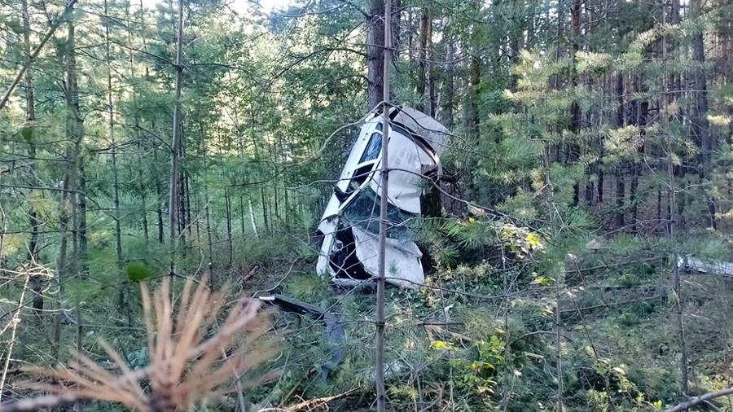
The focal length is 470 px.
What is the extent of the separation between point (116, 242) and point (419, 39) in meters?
8.23

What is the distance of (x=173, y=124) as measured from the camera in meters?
4.61

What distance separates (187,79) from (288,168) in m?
2.33

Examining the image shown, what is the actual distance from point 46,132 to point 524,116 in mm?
3870

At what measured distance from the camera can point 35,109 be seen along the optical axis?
552 cm

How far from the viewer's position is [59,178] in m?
3.97

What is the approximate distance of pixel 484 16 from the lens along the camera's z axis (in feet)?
30.3

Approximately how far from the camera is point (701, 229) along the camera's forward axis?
6027 millimetres

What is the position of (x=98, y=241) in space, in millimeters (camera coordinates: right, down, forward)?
(-2227, 294, 3877)

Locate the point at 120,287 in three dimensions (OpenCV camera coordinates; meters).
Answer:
(-1.71, 0.56, 3.24)

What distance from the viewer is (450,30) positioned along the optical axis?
10.1 m

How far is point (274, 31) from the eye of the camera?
6562 mm

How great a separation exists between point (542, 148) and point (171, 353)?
3432mm

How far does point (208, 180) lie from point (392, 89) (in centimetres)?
219

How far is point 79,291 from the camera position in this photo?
123 inches

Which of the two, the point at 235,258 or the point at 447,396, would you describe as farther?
the point at 235,258

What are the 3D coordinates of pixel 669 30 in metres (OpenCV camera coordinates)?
(2.44, -1.42, 3.77)

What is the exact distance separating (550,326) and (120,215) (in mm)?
5044

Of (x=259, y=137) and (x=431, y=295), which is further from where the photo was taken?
(x=259, y=137)

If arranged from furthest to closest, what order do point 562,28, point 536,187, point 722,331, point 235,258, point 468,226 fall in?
point 562,28 > point 235,258 > point 722,331 > point 536,187 > point 468,226

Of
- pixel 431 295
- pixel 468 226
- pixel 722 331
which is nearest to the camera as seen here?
pixel 468 226

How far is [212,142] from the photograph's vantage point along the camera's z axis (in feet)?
38.9

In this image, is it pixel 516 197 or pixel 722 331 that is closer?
pixel 516 197
